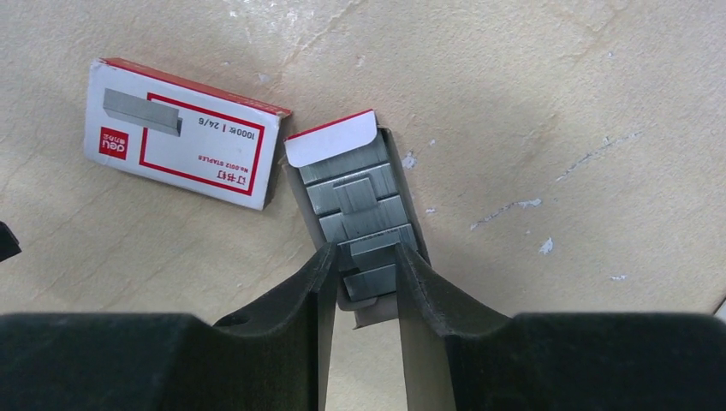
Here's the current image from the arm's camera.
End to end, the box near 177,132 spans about 68 mm.
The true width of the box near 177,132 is 38 mm.
